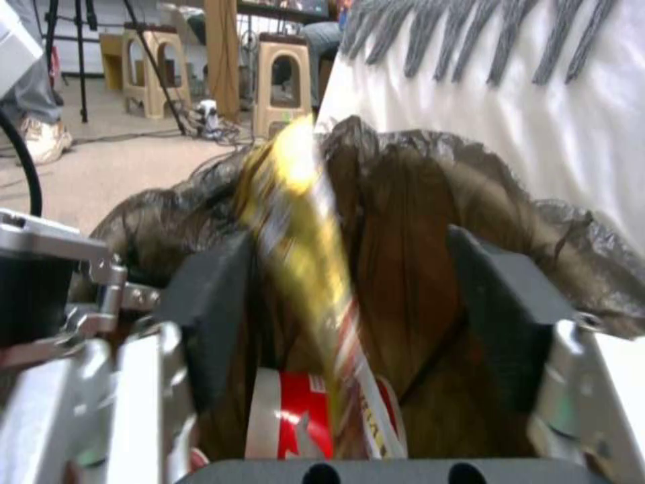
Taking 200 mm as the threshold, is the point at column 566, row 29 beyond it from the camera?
Yes.

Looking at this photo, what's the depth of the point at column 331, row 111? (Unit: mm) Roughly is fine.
632 mm.

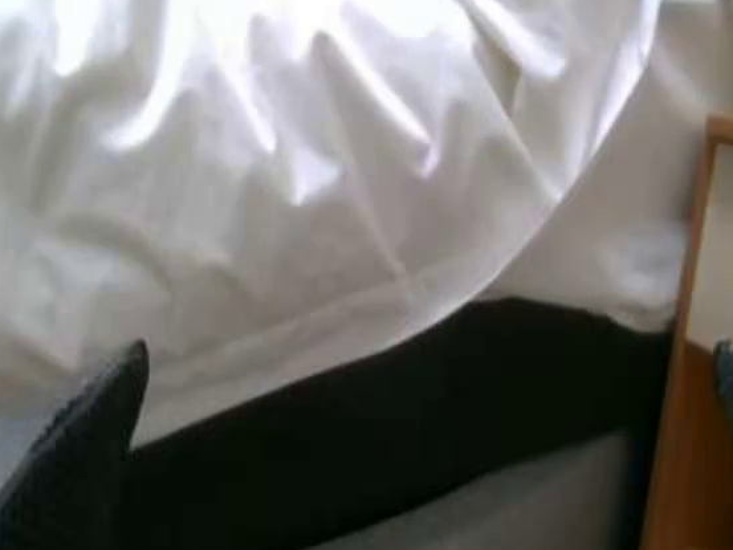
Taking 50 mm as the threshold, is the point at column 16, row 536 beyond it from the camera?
Yes.

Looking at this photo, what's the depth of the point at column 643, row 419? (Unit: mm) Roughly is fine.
738 mm.

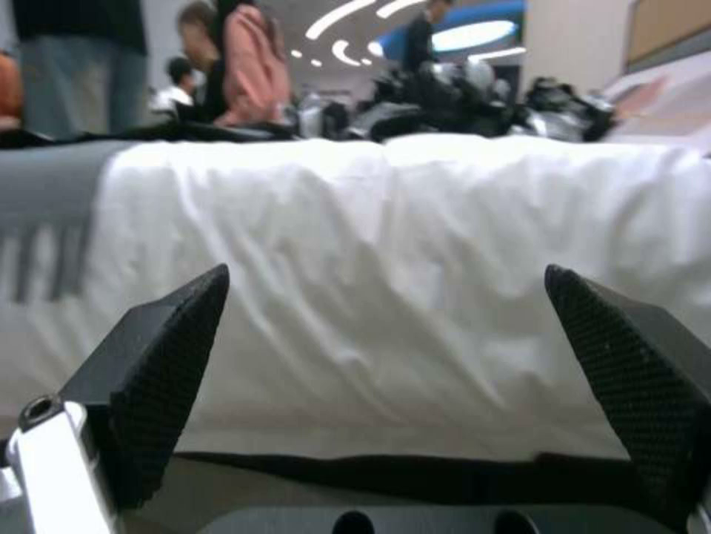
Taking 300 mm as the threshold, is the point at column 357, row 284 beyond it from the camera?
Yes.

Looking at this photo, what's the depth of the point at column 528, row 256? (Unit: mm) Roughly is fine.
369 mm.

